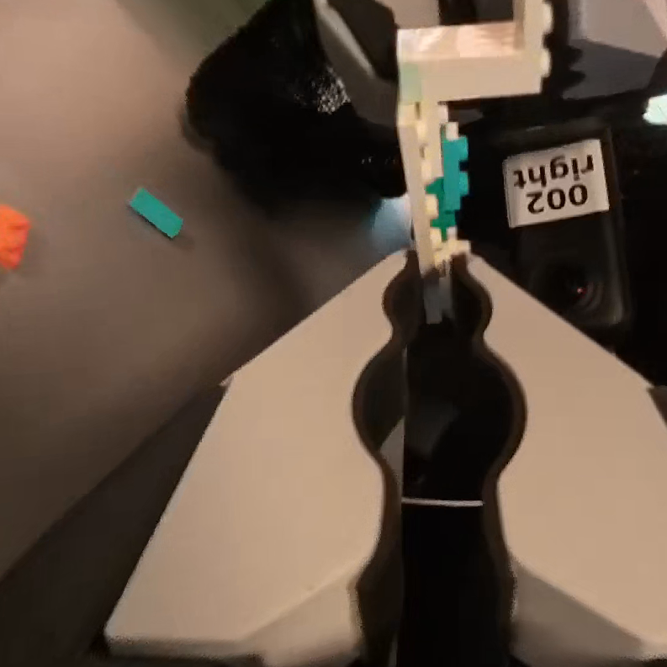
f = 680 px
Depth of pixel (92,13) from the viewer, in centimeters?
Around 27.2 cm.
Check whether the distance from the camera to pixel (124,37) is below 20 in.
Yes.
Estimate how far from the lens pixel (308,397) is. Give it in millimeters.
Around 96 mm.
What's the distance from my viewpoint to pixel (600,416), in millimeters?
Around 86 mm.
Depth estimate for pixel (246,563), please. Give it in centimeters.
Around 7.4 cm.
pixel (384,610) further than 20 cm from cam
No.
